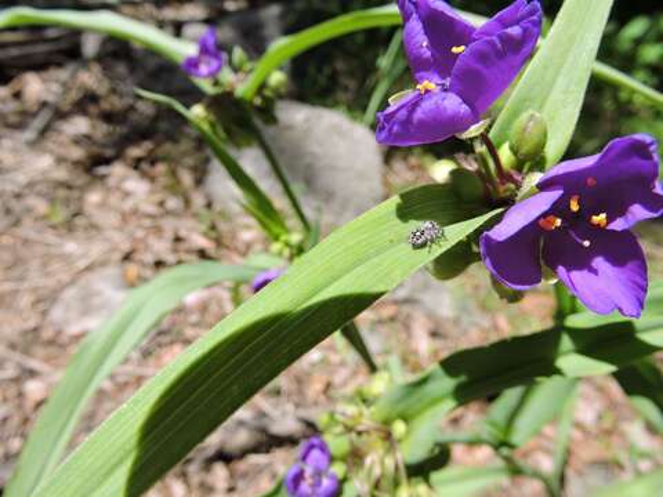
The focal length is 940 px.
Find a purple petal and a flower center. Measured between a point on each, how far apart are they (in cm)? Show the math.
Purple petal: pixel (601, 269), depth ~ 14.1 cm
Flower center: pixel (575, 218), depth ~ 14.3 cm
Gap in the image plane ~ 0.8 cm
Depth gap = 14.3 - 14.1 = 0.2 cm
Straight-line distance = sqrt(gap in the image plane**2 + depth gap**2) = sqrt(0.8**2 + 0.2**2) = 0.8 cm
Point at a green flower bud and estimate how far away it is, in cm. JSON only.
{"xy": [529, 137], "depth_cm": 14.5}
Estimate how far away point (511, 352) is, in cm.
17.2
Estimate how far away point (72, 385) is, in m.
0.187
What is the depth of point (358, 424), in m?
0.184
